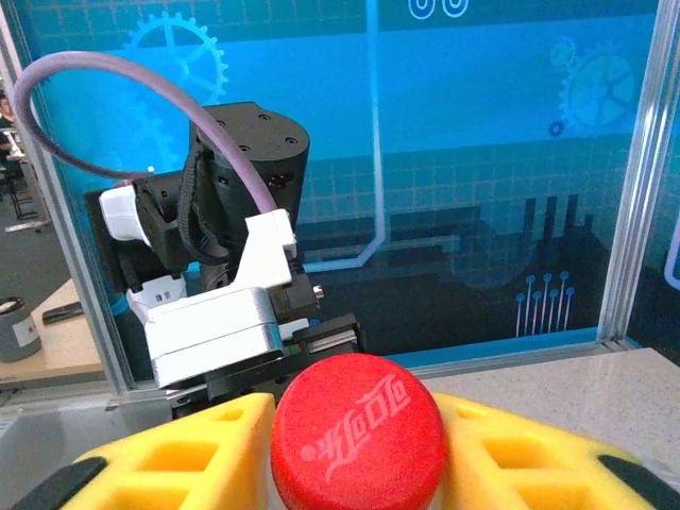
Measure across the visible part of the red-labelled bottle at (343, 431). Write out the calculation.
Actual span ≈ 3.0 cm
Opposite edges: (272, 431), (443, 431)
Span in the image = 443 - 272 = 171 px
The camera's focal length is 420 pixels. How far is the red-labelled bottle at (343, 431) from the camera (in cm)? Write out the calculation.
Depth = focal length · actual span / span in the image = 420 · 3.0 / 171 = 7.4 cm
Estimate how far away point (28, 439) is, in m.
0.706
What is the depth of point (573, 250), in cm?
83.4
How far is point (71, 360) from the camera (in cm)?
85.1
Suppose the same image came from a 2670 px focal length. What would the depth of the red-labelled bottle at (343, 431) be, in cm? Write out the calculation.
Depth = focal length · actual span / span in the image = 2670 · 3.0 / 171 = 46.8 cm
